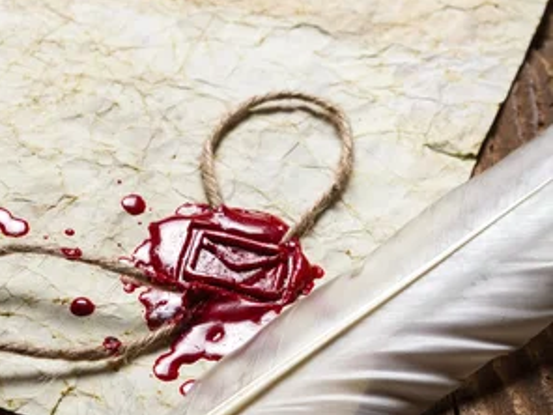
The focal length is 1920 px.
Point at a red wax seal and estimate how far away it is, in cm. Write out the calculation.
Location: (219, 279)
Endpoints: (148, 324), (286, 230)
Apparent span = sqrt((286 - 148)**2 + (324 - 230)**2) = 167 px
Physical span ~ 3.7 cm
Depth = focal length * physical span / apparent span = 1920 * 3.7 / 167 = 42.5 cm
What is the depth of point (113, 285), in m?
0.422
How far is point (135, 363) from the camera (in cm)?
41.0
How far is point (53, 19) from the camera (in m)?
0.473
